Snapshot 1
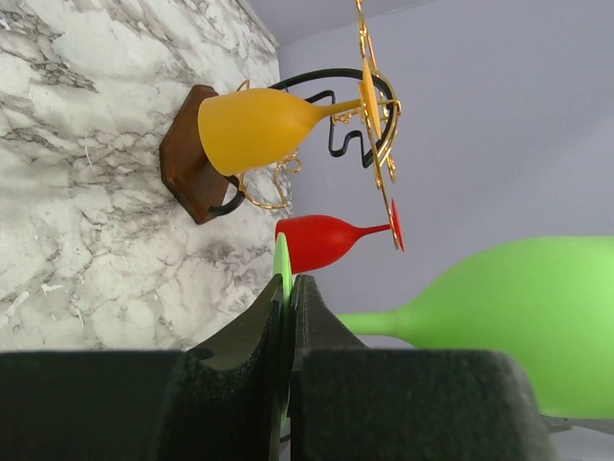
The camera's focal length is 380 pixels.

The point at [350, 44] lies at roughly ninety-two centimetres from the camera.
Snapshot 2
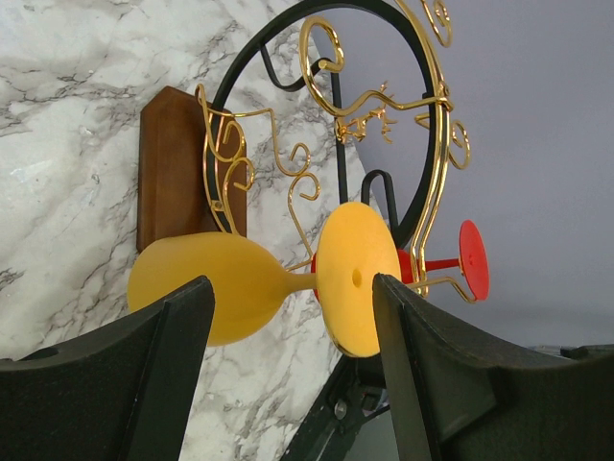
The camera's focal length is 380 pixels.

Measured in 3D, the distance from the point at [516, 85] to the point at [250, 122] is forty centimetres.
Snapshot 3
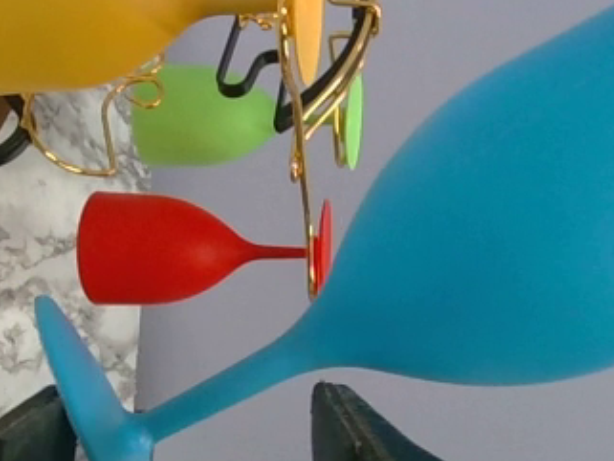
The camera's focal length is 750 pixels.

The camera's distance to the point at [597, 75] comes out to seventeen centimetres.
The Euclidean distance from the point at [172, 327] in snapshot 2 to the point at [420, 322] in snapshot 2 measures seven centimetres.
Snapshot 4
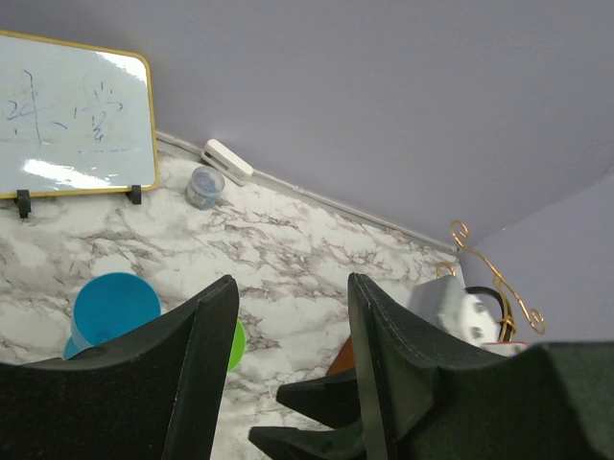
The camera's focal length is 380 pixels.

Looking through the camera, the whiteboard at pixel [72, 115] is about fifty-three centimetres away.
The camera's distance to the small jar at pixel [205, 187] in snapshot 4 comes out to sixty-five centimetres.
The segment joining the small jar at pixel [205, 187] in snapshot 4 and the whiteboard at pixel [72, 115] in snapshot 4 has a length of twenty-two centimetres.
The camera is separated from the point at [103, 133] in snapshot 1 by thirty-nine centimetres.
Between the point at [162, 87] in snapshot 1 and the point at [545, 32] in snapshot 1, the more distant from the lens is the point at [545, 32] in snapshot 1.
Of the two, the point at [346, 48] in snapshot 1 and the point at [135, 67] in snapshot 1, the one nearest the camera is the point at [135, 67] in snapshot 1.
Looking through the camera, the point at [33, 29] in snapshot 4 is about fifty-five centimetres away.
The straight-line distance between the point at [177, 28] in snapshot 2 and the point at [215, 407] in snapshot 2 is forty-four centimetres.
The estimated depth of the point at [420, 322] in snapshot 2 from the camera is nine centimetres.
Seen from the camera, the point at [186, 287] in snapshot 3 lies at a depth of fifty-one centimetres.
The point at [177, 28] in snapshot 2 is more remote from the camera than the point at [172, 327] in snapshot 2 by thirty-four centimetres.
